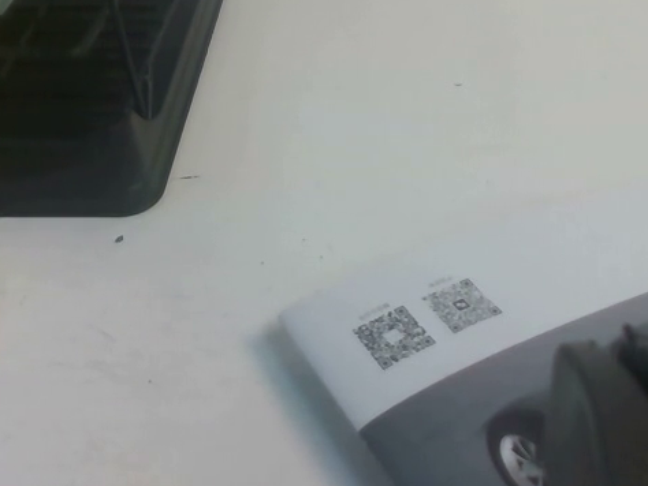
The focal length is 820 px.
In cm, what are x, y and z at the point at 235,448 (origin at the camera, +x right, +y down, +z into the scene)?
(-2.8, 6.5, 26.1)

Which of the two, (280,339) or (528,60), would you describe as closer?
(280,339)

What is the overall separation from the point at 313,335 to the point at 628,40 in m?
0.277

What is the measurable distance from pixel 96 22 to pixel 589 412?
0.323m

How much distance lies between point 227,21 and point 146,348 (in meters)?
0.261

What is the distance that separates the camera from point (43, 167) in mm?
342

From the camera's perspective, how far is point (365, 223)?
0.343 meters

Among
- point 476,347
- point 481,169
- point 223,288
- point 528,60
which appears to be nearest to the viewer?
point 476,347

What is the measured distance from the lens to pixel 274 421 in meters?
0.269

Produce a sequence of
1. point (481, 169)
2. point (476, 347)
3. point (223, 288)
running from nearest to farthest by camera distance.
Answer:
point (476, 347), point (223, 288), point (481, 169)

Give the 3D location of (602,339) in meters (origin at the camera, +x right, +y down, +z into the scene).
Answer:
(0.088, 0.031, 0.267)

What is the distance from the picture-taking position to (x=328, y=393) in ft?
0.905

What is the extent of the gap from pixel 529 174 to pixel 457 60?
0.104m

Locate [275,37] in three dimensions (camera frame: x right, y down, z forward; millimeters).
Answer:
(-28, -118, 472)

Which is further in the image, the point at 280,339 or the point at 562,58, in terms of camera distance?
the point at 562,58

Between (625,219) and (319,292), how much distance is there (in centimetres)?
12.0

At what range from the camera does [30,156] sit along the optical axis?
13.36 inches

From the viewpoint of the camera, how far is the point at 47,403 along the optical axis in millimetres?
279

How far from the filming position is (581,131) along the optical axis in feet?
1.262

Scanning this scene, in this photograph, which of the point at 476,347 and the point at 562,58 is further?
the point at 562,58

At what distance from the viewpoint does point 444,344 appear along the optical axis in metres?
0.263

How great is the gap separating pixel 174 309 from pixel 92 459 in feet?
0.223

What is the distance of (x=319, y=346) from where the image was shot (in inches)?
10.59
